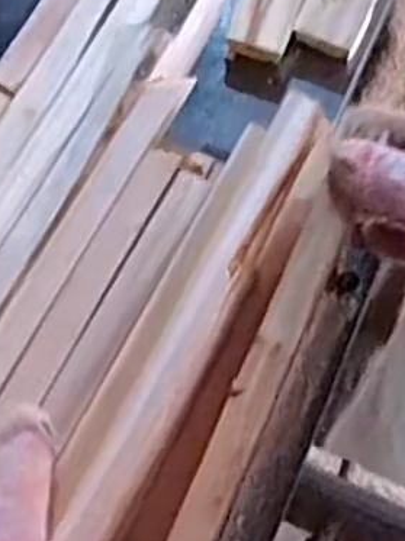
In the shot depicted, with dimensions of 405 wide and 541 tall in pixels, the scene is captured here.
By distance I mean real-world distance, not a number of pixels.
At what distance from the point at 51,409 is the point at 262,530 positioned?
0.486ft

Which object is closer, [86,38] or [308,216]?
[308,216]

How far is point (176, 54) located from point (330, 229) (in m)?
0.128

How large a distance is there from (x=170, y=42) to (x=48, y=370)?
177 millimetres

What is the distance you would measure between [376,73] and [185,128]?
15.3cm

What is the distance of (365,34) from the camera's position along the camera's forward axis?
1.785ft

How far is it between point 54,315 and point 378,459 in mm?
805

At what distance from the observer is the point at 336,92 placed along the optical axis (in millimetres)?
544

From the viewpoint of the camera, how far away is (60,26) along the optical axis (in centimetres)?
45.7

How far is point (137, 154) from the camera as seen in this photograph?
17.04 inches

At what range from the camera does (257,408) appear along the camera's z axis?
404 mm

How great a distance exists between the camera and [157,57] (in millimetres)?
445

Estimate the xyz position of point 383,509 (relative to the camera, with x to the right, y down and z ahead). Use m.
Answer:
(0.106, 0.139, 0.523)

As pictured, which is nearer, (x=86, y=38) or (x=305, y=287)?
(x=305, y=287)

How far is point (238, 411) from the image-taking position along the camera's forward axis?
403 mm

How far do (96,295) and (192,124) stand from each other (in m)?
0.172

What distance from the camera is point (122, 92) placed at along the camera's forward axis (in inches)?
17.34

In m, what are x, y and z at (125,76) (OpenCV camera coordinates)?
(-0.039, -0.099, 0.442)

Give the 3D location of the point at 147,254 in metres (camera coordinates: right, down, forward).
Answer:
(-0.026, -0.008, 0.421)

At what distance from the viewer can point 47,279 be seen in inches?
16.71
